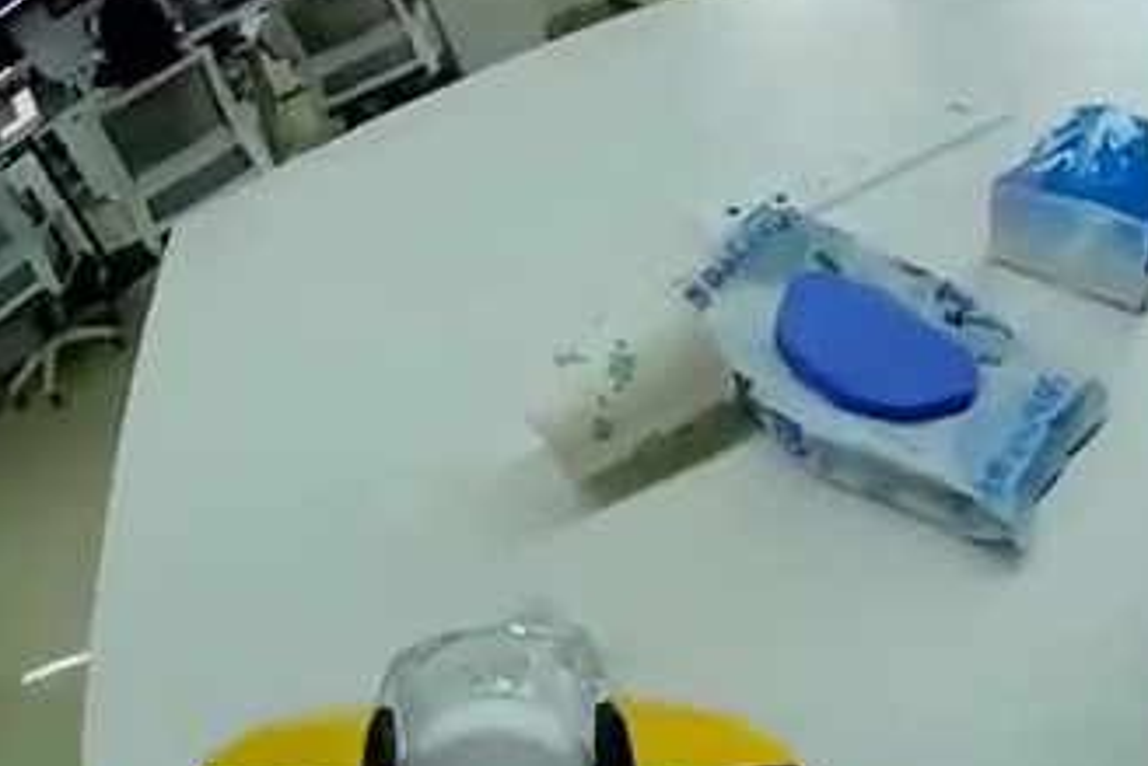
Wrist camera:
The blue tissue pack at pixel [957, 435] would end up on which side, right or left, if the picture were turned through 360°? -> right
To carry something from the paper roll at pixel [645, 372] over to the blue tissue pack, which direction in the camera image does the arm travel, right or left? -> right
